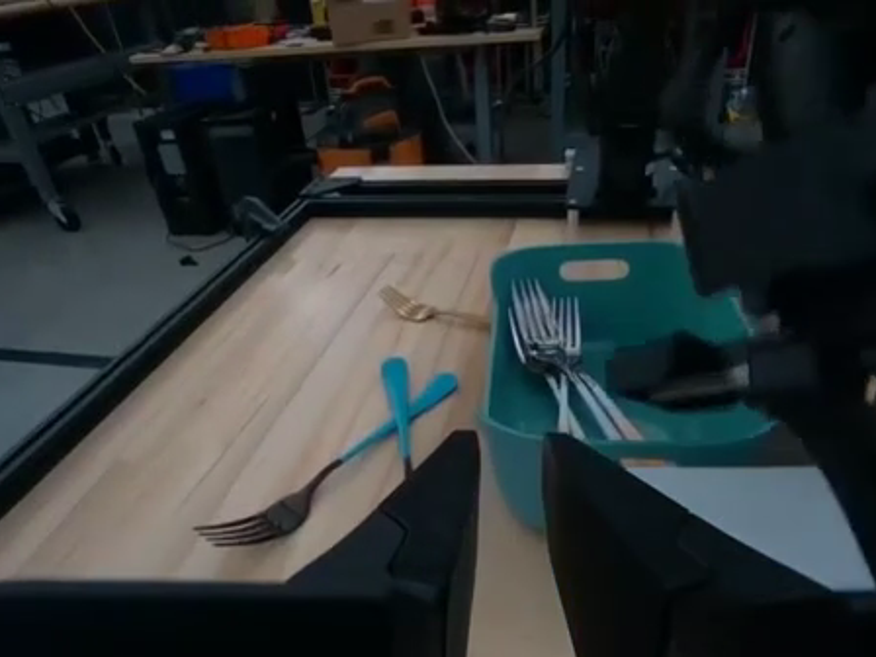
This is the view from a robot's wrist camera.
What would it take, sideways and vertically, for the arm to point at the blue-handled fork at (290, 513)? left by 109 mm, down by 152 mm
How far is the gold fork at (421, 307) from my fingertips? 447 mm
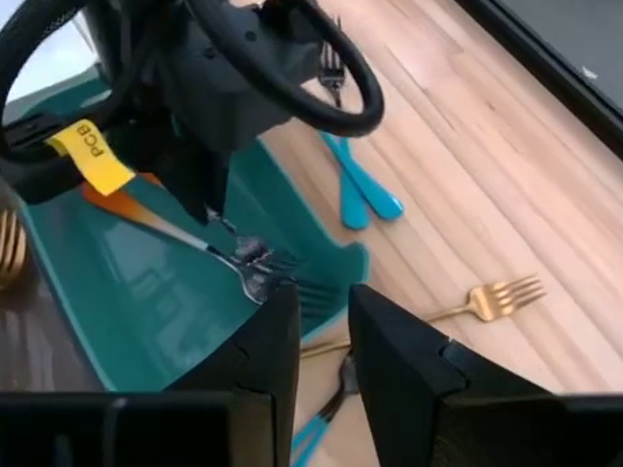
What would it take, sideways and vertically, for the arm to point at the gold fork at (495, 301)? right by 134 mm, down by 103 mm
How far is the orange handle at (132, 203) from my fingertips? 243 mm
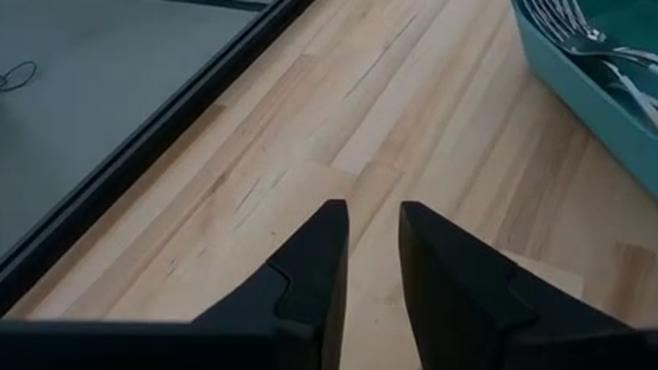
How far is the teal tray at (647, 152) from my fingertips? 192 mm
